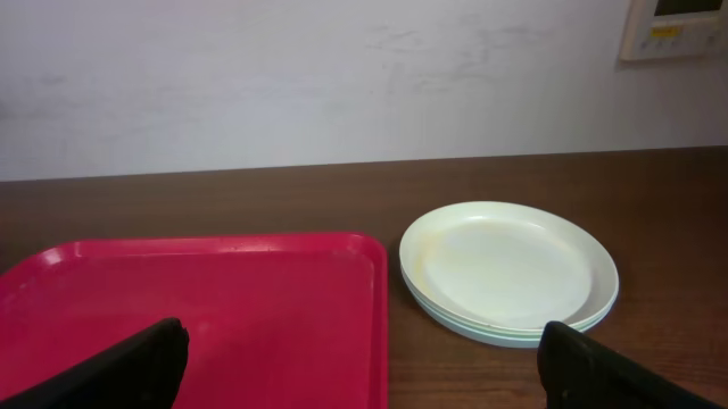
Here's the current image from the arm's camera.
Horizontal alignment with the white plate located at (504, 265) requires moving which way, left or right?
The white plate located at (504, 265)? right.
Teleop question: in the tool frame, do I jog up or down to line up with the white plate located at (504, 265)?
Move the gripper down.
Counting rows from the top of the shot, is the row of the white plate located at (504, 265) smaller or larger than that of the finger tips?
The row number is smaller for the white plate located at (504, 265).
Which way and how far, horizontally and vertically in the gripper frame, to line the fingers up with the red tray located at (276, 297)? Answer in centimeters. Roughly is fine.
You'd move 8 cm to the left and 16 cm down.
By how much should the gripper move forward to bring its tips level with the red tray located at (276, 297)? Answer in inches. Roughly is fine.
Close to 8 in.
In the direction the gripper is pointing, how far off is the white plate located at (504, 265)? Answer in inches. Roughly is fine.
Close to 9 in.
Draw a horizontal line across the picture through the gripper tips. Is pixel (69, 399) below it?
Yes.
